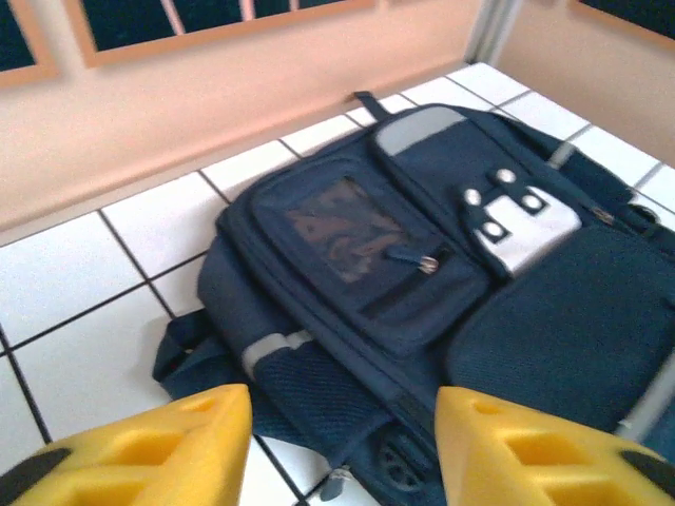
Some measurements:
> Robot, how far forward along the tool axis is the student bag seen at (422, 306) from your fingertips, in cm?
About 16.8 cm along the axis.
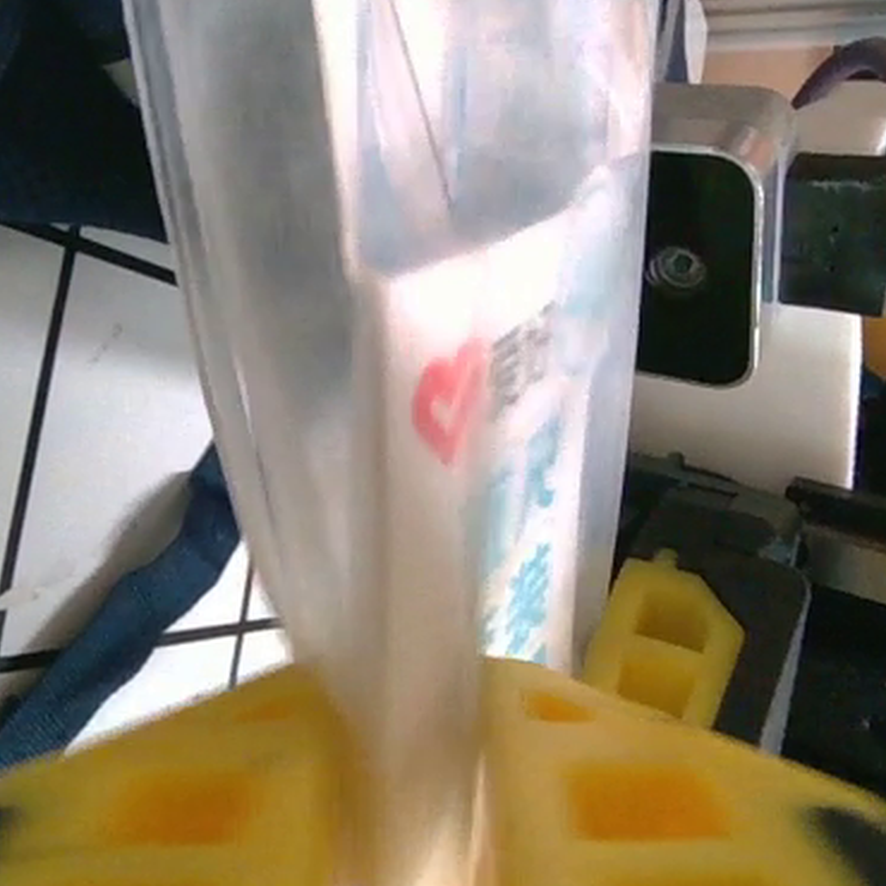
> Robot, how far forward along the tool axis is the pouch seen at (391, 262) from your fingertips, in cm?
About 0.7 cm along the axis.
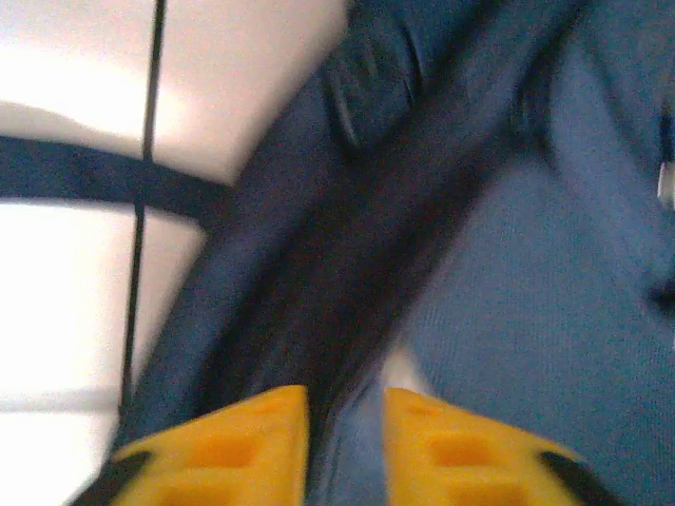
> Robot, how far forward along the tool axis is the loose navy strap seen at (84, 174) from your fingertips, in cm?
About 9.4 cm along the axis.
